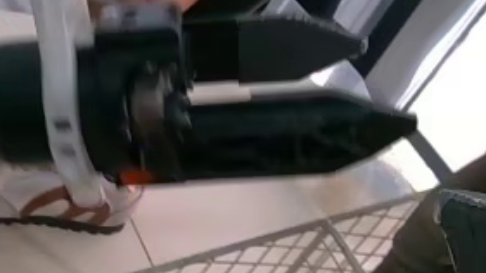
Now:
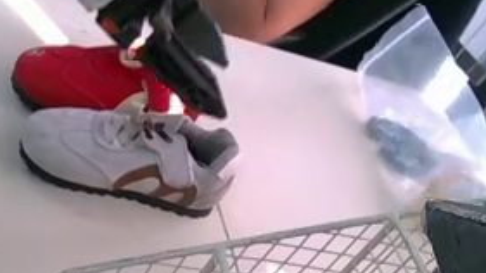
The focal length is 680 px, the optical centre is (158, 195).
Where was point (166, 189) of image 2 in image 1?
[77, 209]
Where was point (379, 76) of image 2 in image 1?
hidden
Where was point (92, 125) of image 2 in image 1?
out of view
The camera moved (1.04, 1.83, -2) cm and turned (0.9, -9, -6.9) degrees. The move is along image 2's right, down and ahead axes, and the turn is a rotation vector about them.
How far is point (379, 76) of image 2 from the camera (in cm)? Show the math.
Match in image 1: hidden, so can't triangulate
Estimated depth ≈ 75.7 cm
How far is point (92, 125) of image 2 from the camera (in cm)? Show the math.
Match in image 1: out of view, so can't triangulate
Estimated depth ≈ 48.7 cm
